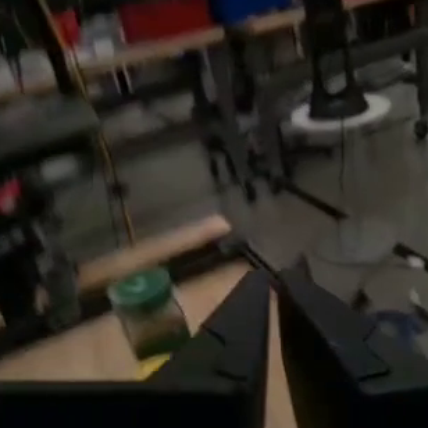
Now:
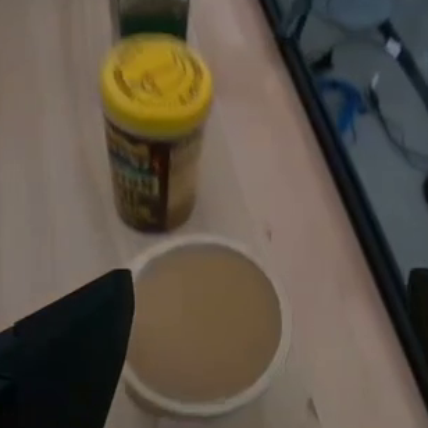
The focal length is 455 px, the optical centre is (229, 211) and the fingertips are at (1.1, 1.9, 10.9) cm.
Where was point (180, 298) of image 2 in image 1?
out of view
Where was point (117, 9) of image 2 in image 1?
[131, 342]
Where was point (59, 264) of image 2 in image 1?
out of view
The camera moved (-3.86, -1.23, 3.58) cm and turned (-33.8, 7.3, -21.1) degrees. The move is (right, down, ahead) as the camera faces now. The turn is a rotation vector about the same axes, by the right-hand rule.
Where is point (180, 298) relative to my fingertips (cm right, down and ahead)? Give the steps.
Match in image 1: out of view, so can't triangulate
Depth by eye ≈ 17.3 cm
Right of the camera = (x − centre x) × depth / focal length = (180 − 229) × 17.3 / 455 = -1.9 cm
Down from the camera = (y − centre y) × depth / focal length = (298 − 211) × 17.3 / 455 = 3.3 cm
From the fingertips = (right, down, depth) − fingertips = (-1.9, 3.3, 17.3) − (1.1, 1.9, 10.9) = (-3.0, 1.4, 6.4) cm
Between the fingers? no
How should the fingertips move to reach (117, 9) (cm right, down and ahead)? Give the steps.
Match in image 1: (131, 342)
Lens distortion: small
Without the rotation = (131, 342) rotated by (33.8, -7.3, 21.1) degrees = (72, 11)
Disparity in x = 72 − 117 = -45 px
Pixels from centre = 72 − 229 = -157 px
Depth = (focal length × move right − pixels from centre × move ahead) / disparity = (455 × (-3.86) − (-157) × 3.58) / (-45) = (-1756.3 − (-562.06)) / (-45) = -1194.24 / (-45) = 26.5 cm
Right of the camera = (x − centre x) × depth / focal length = (117 − 229) × 26.5 / 455 = -6.5 cm
Down from the camera = (y − centre y) × depth / focal length = (9 − 211) × 26.5 / 455 = -11.8 cm
From the fingertips = (right, down, depth) − fingertips = (-6.5, -11.8, 26.5) − (1.1, 1.9, 10.9) = (-7.6, -13.7, 15.6) cm
Between the fingers? no
